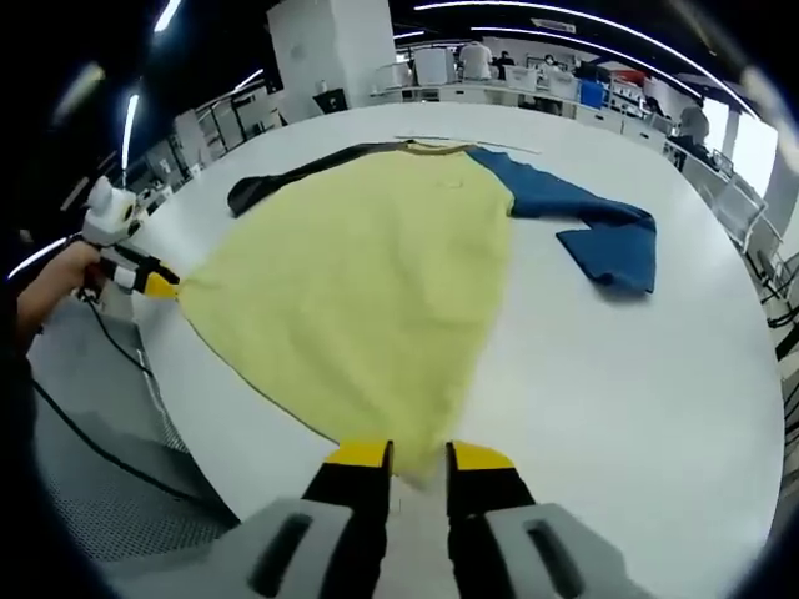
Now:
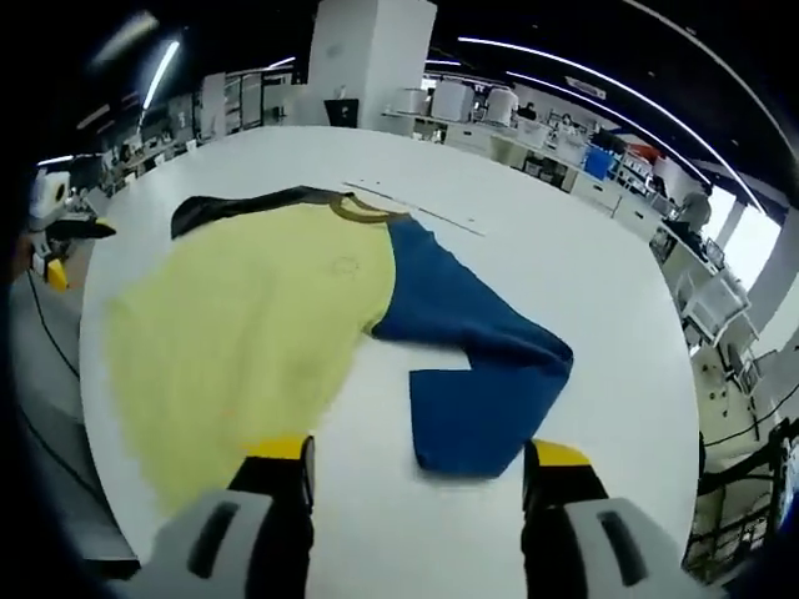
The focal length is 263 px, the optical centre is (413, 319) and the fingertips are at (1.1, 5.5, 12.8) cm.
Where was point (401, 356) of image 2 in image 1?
[542, 226]
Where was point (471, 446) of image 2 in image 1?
[626, 269]
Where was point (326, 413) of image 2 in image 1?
[509, 270]
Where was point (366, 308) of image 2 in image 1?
[495, 202]
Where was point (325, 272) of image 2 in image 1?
[435, 189]
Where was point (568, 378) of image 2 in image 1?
[656, 231]
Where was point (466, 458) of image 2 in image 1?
[629, 275]
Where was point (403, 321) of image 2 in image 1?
[530, 205]
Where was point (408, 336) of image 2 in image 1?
[540, 214]
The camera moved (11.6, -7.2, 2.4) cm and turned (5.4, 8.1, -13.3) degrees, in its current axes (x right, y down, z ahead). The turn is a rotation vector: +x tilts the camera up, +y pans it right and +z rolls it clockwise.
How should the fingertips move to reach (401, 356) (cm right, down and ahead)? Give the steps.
Same point in image 1: (542, 226)
Lens distortion: too large to triangulate
Depth: about 21.9 cm
Right of the camera = (x - centre x) * depth / focal length = (401 - 413) * 21.9 / 263 = -1.0 cm
Down from the camera = (y - centre y) * depth / focal length = (356 - 319) * 21.9 / 263 = 3.1 cm
Offset = (right, down, depth) - fingertips = (-1.0, 3.1, 21.9) - (1.1, 5.5, 12.8) = (-2.1, -2.4, 9.1) cm
Would the fingertips close on that exact spot? no
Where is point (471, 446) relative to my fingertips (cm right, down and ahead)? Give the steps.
Same point in image 1: (626, 269)
Lens distortion: too large to triangulate
Depth: about 16.5 cm
Right of the camera: about 4.0 cm
Down from the camera: about 8.9 cm
Offset = (right, down, depth) - fingertips = (4.0, 8.9, 16.5) - (1.1, 5.5, 12.8) = (2.9, 3.4, 3.7) cm
Would the fingertips close on that exact spot? no
